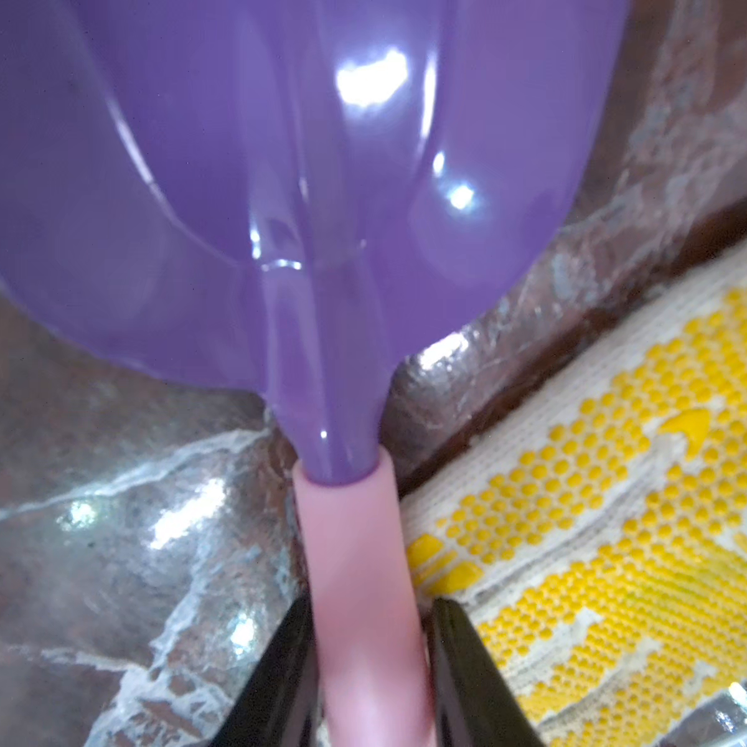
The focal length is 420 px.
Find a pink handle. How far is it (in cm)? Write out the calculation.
Pixel: (363, 597)
Edges: (313, 609), (414, 596)
Apparent size = √((414 − 313)² + (609 − 596)²) = 102 px
Physical size ≈ 1.9 cm
Depth = focal length × physical size ÷ apparent size = 420 × 1.9 ÷ 102 = 7.8 cm
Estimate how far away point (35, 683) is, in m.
0.10
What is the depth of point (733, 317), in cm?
7.2
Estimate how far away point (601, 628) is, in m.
0.11
